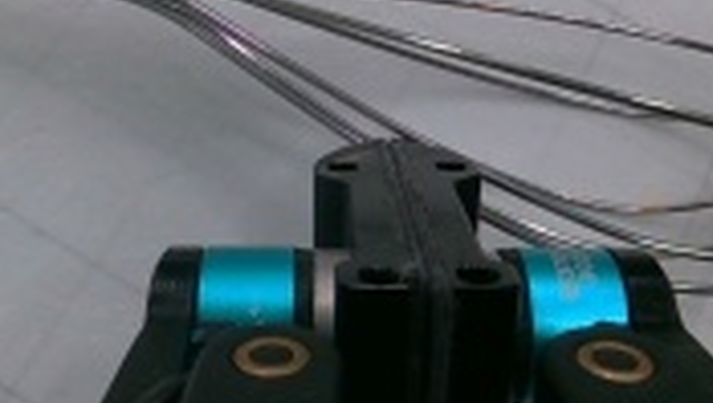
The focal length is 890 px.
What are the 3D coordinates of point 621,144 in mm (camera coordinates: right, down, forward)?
(40, -9, 138)

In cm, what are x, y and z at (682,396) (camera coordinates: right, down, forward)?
(2.3, 1.4, 6.4)

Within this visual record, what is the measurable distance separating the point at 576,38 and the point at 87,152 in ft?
0.256

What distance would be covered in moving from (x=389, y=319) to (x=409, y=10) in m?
0.079

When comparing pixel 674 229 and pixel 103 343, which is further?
pixel 674 229

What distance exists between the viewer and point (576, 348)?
69mm

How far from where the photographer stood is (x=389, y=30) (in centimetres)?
13.8

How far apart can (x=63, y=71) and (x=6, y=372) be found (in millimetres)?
44

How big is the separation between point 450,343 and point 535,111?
0.074 m

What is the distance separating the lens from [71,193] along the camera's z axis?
0.395 ft

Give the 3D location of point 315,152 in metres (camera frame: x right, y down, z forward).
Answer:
(-0.006, -0.007, 0.129)

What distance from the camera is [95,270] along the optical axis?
118mm

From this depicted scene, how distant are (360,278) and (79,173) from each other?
0.064m

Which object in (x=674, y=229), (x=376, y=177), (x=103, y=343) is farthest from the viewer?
(x=674, y=229)

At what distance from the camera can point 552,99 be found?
0.454 ft

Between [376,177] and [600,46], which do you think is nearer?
[376,177]

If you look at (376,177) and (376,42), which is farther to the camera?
(376,42)

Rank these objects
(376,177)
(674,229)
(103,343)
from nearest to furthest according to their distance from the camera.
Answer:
(376,177)
(103,343)
(674,229)

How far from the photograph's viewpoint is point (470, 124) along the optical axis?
0.134m

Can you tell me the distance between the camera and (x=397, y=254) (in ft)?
0.245

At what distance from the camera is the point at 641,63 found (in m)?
0.143

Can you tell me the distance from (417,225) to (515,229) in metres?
0.050

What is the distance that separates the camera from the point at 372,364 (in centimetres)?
7.2
